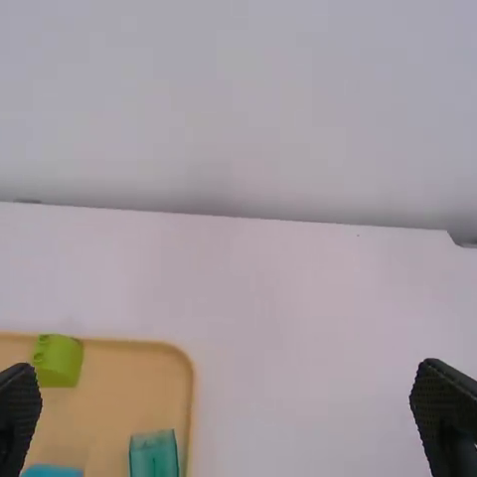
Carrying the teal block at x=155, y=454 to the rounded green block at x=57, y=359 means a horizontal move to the left in the frame.
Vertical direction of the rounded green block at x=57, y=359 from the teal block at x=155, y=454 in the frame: up
